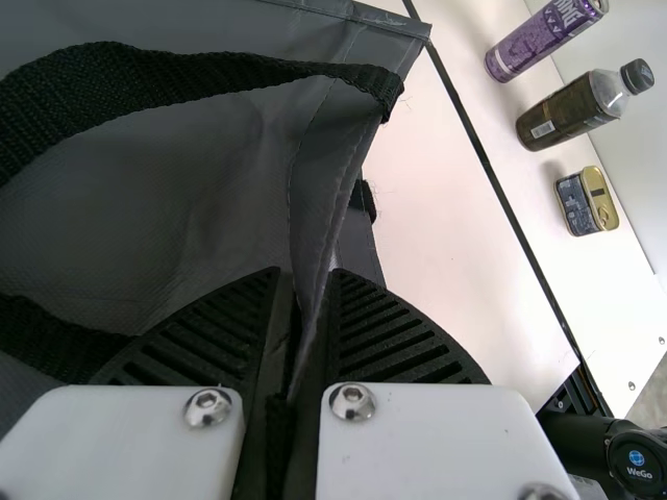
The surface at (587,33) further away than the surface at (438,83)? Write 1 for yes and 0 for no.

1

The surface at (180,218) further away than the surface at (501,101)? Write 1 for yes and 0 for no.

0

Tell me the distance from the viewpoint to the surface at (537,151).

About 62.0 centimeters.

